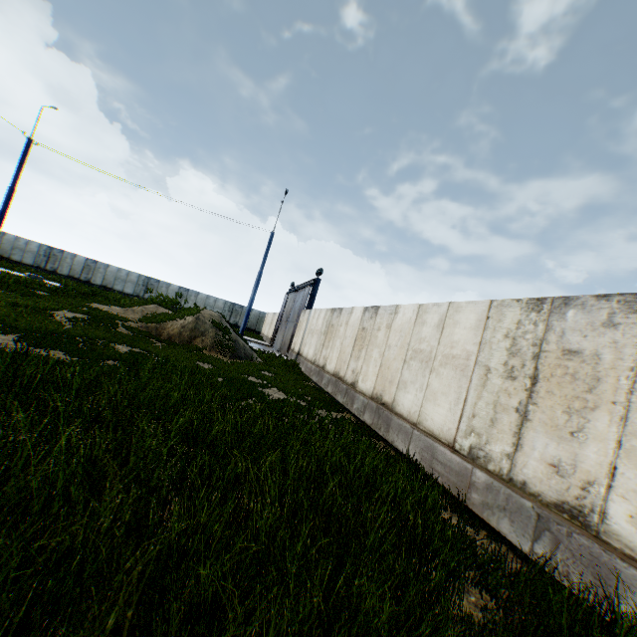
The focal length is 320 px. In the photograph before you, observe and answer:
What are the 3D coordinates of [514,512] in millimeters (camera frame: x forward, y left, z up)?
(4551, -2794, -2766)

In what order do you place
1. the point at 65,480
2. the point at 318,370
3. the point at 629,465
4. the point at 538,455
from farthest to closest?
the point at 318,370, the point at 538,455, the point at 629,465, the point at 65,480

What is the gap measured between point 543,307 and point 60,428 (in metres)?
6.83

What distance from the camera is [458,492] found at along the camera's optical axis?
5.39m

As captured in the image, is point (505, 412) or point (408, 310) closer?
point (505, 412)

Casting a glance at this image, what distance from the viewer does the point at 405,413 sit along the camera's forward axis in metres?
7.70

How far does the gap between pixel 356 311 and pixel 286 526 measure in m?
10.2

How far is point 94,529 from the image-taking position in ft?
7.41

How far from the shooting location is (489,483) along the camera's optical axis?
505cm

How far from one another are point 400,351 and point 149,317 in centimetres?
1138

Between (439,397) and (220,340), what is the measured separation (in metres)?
11.1

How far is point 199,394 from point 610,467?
6.71 m

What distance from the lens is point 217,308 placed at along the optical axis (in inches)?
1698

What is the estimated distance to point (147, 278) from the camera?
4081cm

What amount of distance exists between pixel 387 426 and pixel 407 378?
1.35 metres

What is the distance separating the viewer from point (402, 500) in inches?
185

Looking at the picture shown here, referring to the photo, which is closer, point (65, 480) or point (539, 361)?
point (65, 480)

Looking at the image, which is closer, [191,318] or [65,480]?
[65,480]

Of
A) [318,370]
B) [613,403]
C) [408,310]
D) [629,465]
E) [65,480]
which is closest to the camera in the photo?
[65,480]

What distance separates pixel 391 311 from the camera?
9.94 meters

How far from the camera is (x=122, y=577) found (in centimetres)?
216

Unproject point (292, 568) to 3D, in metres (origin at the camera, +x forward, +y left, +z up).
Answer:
(2.55, 0.21, -2.01)

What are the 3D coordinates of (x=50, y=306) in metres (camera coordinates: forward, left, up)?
(10.02, 8.44, 0.39)
